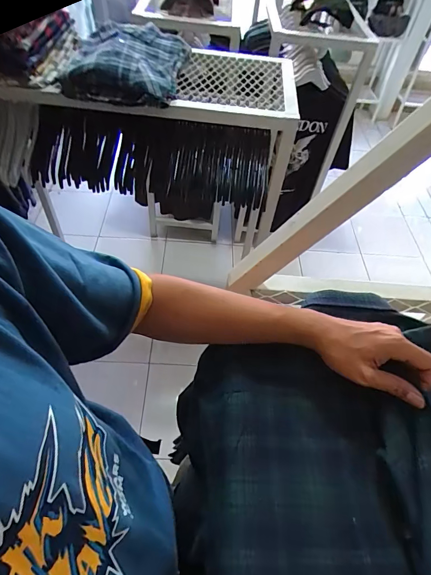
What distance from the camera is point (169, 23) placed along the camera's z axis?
3.931ft

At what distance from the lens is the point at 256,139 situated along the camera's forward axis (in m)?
0.977

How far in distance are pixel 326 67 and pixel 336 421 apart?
160.6 cm

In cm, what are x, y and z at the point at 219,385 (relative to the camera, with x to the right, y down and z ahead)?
(0.6, 12.4, 44.2)

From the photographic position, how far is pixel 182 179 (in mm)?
1081

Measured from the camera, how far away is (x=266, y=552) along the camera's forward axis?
0.330 meters

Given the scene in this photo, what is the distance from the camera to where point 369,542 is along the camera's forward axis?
0.345 m

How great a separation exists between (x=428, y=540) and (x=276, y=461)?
0.148 metres

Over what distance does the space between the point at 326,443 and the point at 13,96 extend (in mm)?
1011

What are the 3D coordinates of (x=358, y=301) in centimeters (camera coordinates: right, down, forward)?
(20.3, 2.0, 49.9)

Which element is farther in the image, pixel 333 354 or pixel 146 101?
pixel 146 101

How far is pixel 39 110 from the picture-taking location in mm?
1034

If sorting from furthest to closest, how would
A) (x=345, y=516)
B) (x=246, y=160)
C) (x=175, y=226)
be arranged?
(x=175, y=226) → (x=246, y=160) → (x=345, y=516)

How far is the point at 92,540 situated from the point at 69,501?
0.047 meters

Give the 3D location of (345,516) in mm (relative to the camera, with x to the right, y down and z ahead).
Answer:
(133, 233, 359)

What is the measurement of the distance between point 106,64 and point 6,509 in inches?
36.04

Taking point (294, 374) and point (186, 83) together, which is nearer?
point (294, 374)

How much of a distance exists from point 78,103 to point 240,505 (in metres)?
0.913

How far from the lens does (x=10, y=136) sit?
111.5 centimetres

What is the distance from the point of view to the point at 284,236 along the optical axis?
454 millimetres

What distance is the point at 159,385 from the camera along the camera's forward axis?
1.554 m

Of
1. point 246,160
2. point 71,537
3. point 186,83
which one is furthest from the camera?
point 246,160

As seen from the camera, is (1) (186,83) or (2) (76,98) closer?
(2) (76,98)
